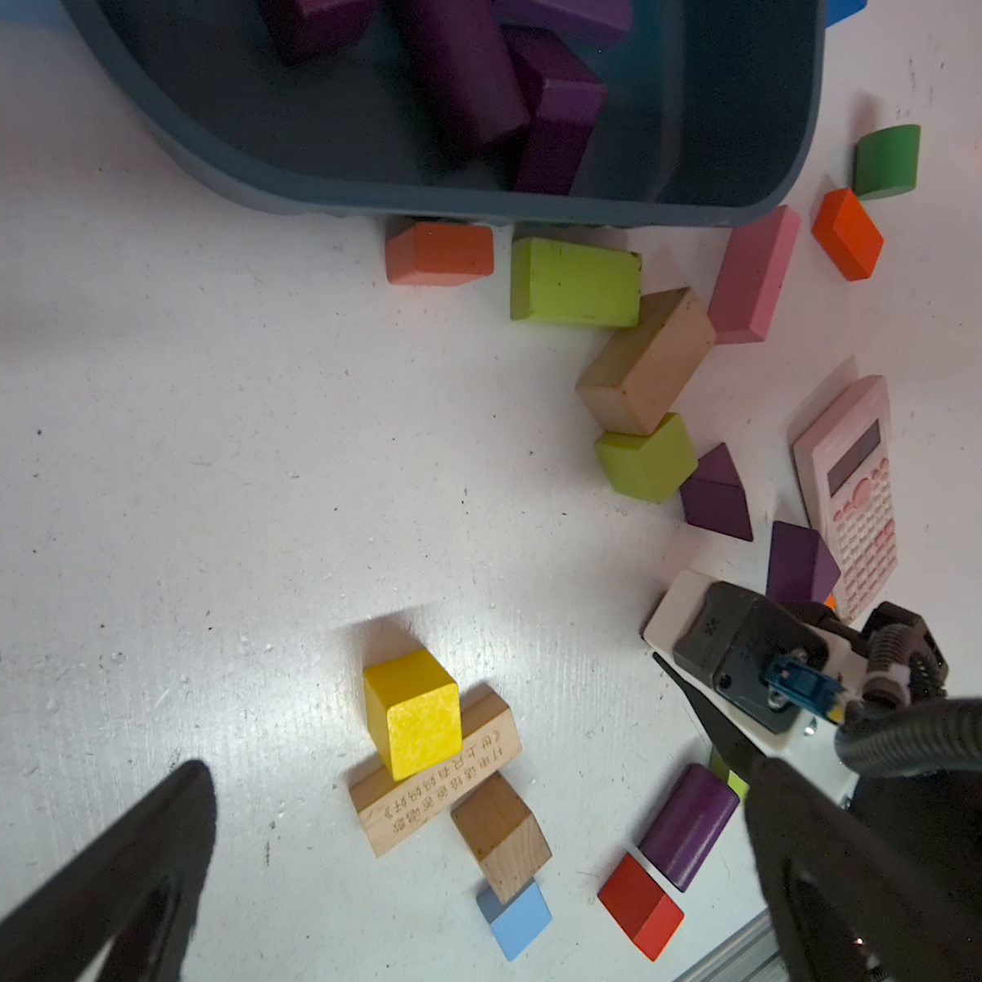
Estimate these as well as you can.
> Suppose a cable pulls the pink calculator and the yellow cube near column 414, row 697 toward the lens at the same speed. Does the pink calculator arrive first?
no
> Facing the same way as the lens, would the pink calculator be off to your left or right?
right
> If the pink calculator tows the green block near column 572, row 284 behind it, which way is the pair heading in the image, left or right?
right
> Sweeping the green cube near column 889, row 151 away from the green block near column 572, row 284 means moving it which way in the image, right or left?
right
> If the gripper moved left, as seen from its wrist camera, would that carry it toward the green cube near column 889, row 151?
no
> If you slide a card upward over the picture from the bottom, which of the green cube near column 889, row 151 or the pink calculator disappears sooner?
the pink calculator
